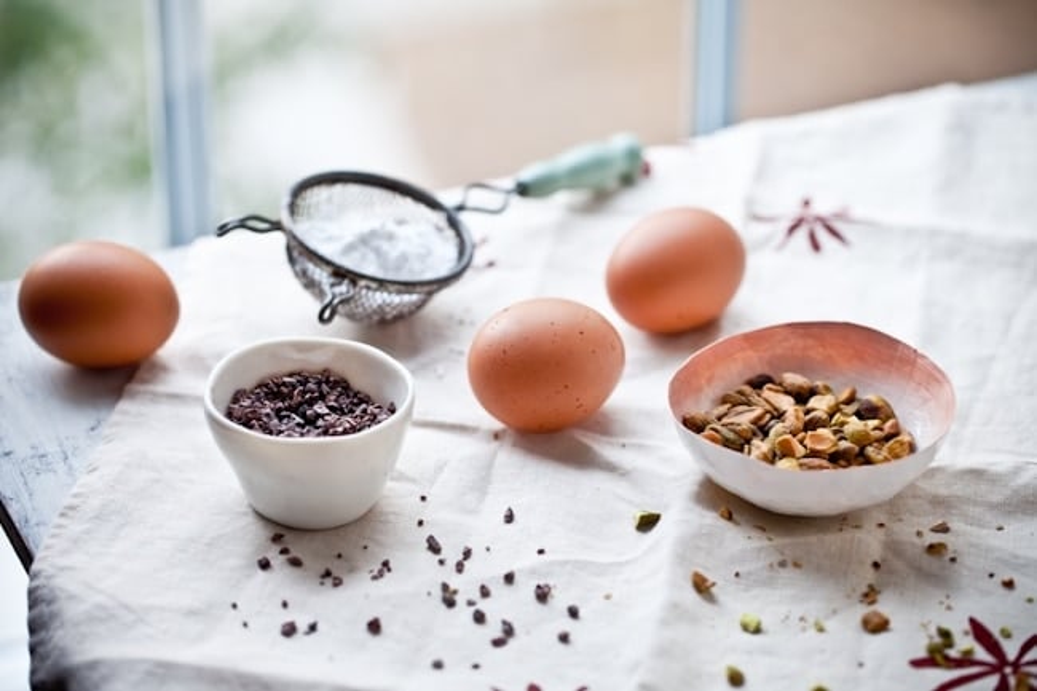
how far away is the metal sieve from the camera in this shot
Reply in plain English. That's 80.1 centimeters.
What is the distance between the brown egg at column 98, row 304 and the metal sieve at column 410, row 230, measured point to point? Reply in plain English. roughly 13.0 centimeters
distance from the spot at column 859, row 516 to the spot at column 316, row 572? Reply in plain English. It's about 17.7 centimeters.
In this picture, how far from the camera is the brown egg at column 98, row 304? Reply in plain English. Roughly 73.4 centimeters.
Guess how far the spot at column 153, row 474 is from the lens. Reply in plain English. The camera is 69.4 centimeters from the spot at column 153, row 474.
